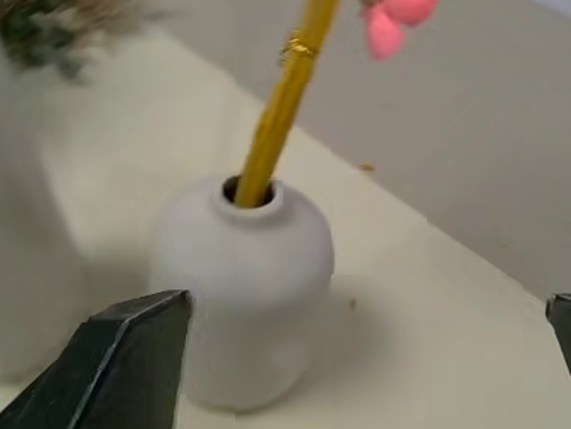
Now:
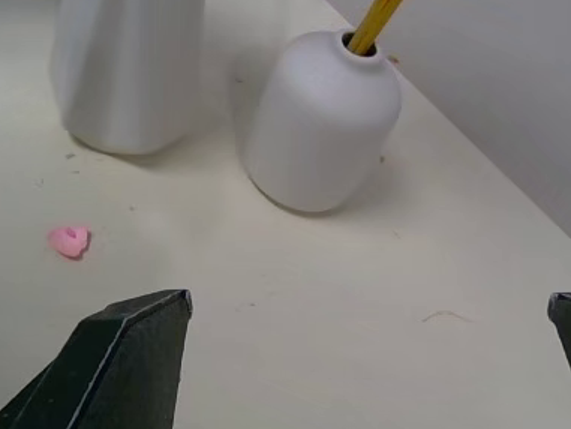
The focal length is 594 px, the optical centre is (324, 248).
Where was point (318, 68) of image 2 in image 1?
[195, 234]
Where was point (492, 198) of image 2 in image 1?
[514, 326]
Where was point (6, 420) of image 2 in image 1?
on the gripper
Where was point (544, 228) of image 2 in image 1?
out of view
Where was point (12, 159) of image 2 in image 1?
out of view
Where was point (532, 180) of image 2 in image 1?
[569, 287]
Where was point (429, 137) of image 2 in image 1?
[420, 258]
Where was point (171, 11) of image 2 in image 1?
out of view
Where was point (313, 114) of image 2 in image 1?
[201, 297]
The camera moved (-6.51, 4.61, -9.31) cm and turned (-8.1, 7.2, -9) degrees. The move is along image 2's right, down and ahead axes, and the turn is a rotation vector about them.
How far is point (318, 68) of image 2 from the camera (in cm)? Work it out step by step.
Match in image 1: (195, 234)
Lens distortion: small
With the camera's turn undone = (195, 234) rotated by (8.1, -7.2, 9) degrees = (122, 120)
Shift in x = 122 - 318 = -196 px
Pixels from centre = 122 - 324 = -202 px
Depth = (focal length × move right - pixels from centre × move ahead) / shift = (594 × (-6.51) - (-202) × (-9.31)) / (-196) = (-3866.94 - 1880.62) / (-196) = -5747.56 / (-196) = 29.3 cm
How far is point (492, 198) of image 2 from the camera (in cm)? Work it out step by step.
Match in image 1: (514, 326)
Lens distortion: small
With the camera's turn undone = (514, 326) rotated by (8.1, -7.2, 9) degrees = (426, 263)
Shift in x = 426 - 492 = -66 px
Pixels from centre = 426 - 324 = 102 px
Depth = (focal length × move right - pixels from centre × move ahead) / shift = (594 × (-6.51) - 102 × (-9.31)) / (-66) = (-3866.94 - (-949.62)) / (-66) = -2917.32 / (-66) = 44.2 cm
